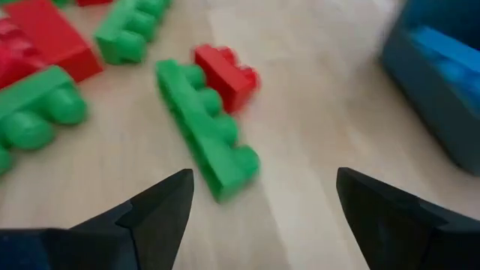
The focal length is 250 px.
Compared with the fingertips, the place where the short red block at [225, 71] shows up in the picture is higher.
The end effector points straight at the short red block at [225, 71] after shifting 2.5 centimeters to the left and 3.4 centimeters up.
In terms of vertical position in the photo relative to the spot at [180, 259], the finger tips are further up.
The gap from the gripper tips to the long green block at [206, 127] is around 8.9 centimeters.
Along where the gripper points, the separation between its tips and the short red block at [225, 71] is 12.5 centimeters.
